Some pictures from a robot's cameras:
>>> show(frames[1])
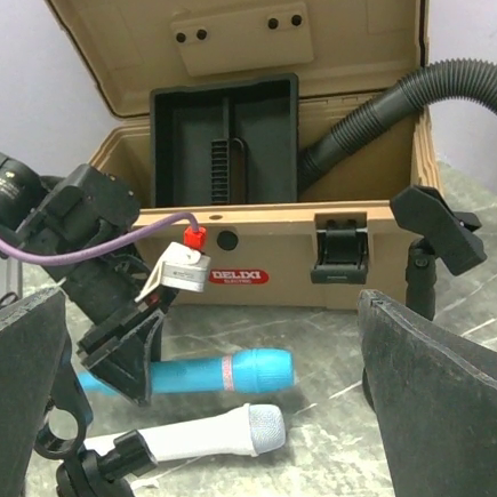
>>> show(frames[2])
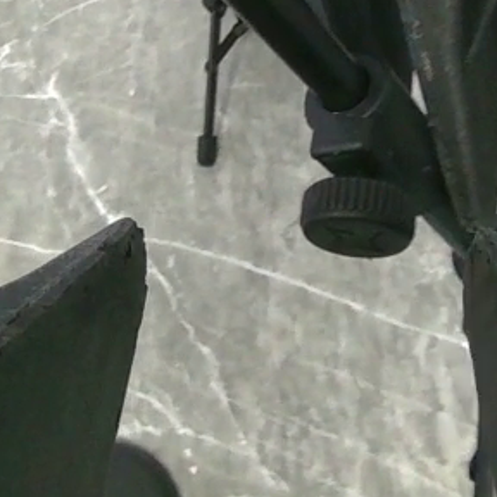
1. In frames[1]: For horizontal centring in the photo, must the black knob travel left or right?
Right
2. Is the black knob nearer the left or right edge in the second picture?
Right
